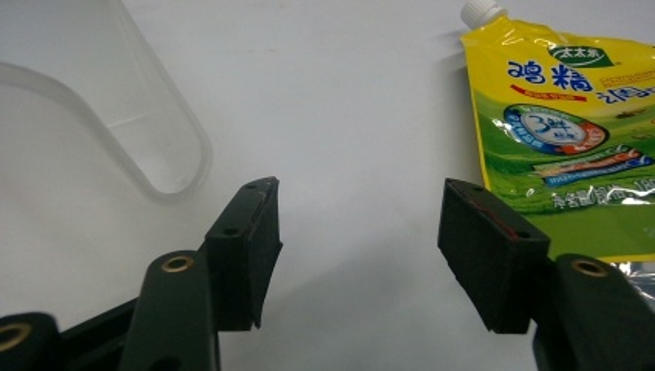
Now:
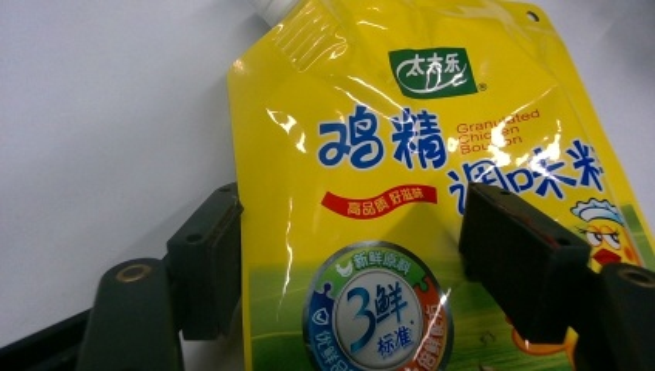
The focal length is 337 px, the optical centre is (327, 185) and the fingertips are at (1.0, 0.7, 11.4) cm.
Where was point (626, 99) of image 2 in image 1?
out of view
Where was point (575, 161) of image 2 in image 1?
out of view
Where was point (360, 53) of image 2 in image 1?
[529, 43]
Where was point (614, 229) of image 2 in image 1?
out of view
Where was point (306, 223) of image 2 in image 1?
[501, 90]
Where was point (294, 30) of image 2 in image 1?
[491, 30]
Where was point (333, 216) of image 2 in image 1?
[516, 92]
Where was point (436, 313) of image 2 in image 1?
[595, 130]
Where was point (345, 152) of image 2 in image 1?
[521, 75]
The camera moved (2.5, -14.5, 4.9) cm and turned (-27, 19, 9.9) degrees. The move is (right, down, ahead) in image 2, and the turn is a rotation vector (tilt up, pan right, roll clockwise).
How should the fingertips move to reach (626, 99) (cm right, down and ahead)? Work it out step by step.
Match in image 1: out of view, so can't triangulate
Depth by eye ≈ 15.6 cm
Right of the camera ≈ 14.0 cm
Down from the camera ≈ -4.0 cm
Offset = (right, down, depth) - fingertips = (14.0, -4.0, 15.6) - (1.0, 0.7, 11.4) = (13.0, -4.7, 4.2) cm
Between the fingers? no
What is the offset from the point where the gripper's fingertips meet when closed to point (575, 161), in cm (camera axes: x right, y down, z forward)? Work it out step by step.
Match in image 1: out of view, so can't triangulate
Depth by eye ≈ 11.1 cm
Right of the camera = (x - centre x) × depth / focal length = (575 - 327) × 11.1 / 337 = 8.2 cm
Down from the camera = (y - centre y) × depth / focal length = (161 - 185) × 11.1 / 337 = -0.8 cm
Offset = (right, down, depth) - fingertips = (8.2, -0.8, 11.1) - (1.0, 0.7, 11.4) = (7.2, -1.5, -0.3) cm
Between the fingers? no
